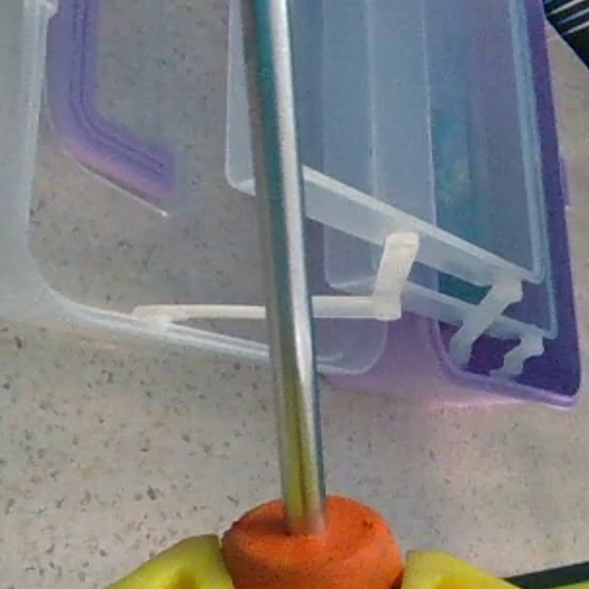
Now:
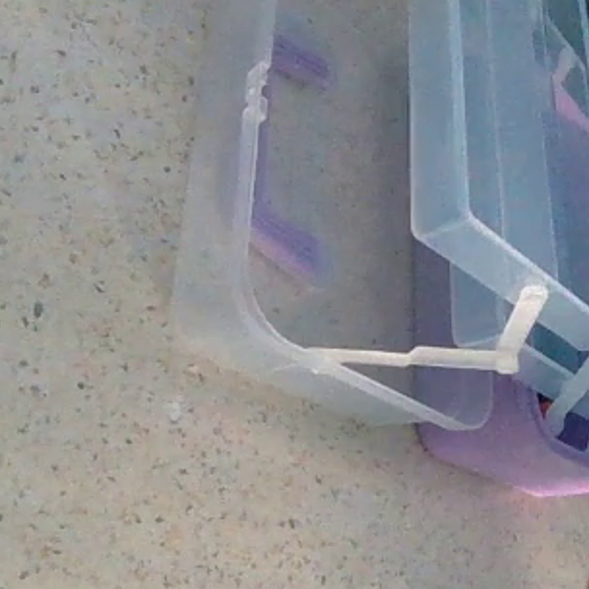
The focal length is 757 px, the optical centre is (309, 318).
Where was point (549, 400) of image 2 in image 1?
[453, 328]
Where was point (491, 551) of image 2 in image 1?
[403, 474]
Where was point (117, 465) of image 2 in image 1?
out of view
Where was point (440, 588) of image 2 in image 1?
hidden
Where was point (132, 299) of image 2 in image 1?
out of view
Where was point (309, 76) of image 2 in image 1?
out of view
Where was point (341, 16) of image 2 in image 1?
out of view
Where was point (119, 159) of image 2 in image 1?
out of view
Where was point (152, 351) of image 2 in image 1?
out of view
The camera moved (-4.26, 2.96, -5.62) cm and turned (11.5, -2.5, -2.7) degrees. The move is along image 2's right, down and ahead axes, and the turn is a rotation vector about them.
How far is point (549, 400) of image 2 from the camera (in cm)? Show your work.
Same point in image 1: (453, 328)
Lens distortion: small
Without the rotation = (453, 328) rotated by (-11.5, 2.5, 2.7) degrees = (487, 491)
Parallax in y = 491 - 400 = 91 px
Pixels from centre = 491 - 318 = 173 px
Depth = (focal length * move down - pixels from centre * move ahead) / parallax = (757 * 2.96 - 173 * (-5.62)) / 91 = (2240.72 - (-972.26)) / 91 = 3212.98 / 91 = 35.3 cm
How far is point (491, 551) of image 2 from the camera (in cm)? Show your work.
Same point in image 1: (403, 474)
Lens distortion: small
Without the rotation = (403, 474) rotated by (-11.5, 2.5, 2.7) degrees = (432, 649)
Parallax in y = 649 - 551 = 98 px
Pixels from centre = 649 - 318 = 331 px
Depth = (focal length * move down - pixels from centre * move ahead) / parallax = (757 * 2.96 - 331 * (-5.62)) / 98 = (2240.72 - (-1860.22)) / 98 = 4100.94 / 98 = 41.8 cm
